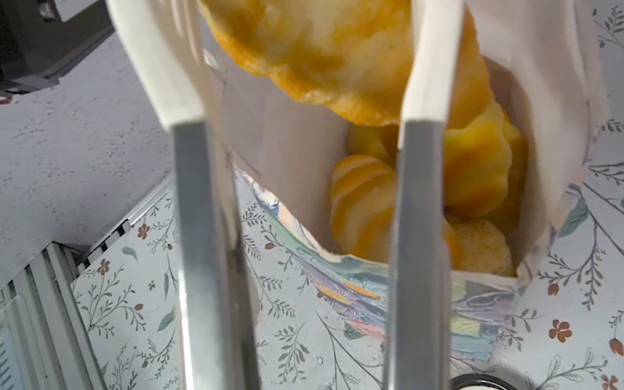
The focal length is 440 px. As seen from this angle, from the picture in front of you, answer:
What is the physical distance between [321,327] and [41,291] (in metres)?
0.383

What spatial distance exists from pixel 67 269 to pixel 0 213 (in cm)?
10.2

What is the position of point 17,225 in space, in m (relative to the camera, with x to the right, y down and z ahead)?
(-0.364, 0.035, 0.555)

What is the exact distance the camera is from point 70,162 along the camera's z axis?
54.1 centimetres

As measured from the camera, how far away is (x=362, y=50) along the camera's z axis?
0.124 m

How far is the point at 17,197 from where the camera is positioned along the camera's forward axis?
1.742ft

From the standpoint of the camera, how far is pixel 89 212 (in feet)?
1.977

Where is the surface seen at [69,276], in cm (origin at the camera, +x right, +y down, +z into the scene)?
(-31.3, 9.9, 57.8)

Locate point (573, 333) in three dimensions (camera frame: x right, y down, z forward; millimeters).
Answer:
(211, 104, 347)

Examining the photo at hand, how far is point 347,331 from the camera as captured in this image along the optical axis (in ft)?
1.354

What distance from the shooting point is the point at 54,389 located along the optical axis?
506 mm

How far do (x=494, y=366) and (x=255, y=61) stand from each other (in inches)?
13.04

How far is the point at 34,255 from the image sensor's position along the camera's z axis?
597mm

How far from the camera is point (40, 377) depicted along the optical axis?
1.697ft

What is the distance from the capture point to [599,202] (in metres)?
0.374
